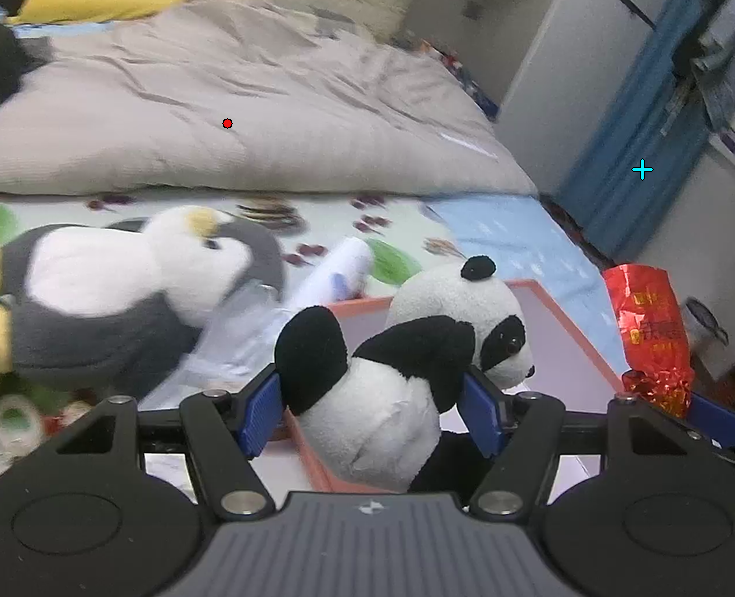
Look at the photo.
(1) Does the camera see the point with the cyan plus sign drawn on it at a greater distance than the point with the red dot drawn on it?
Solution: Yes
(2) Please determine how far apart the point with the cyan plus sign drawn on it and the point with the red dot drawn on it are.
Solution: 83.4in
